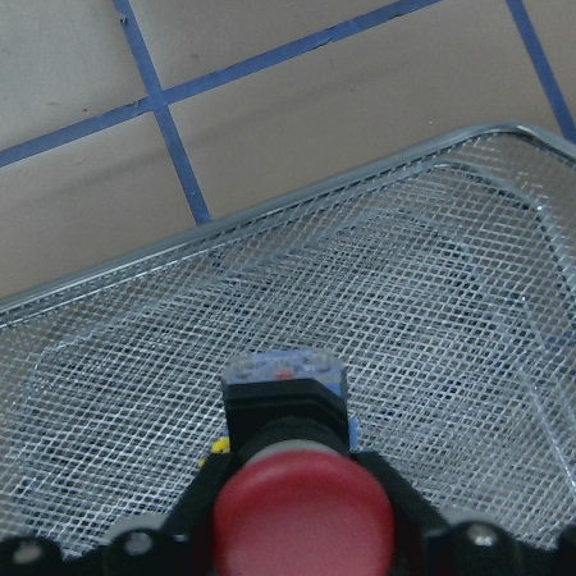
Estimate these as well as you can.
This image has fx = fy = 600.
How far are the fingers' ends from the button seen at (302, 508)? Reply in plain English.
Straight-line range from the fingertips to the button seen at (302, 508): 1.6 in.

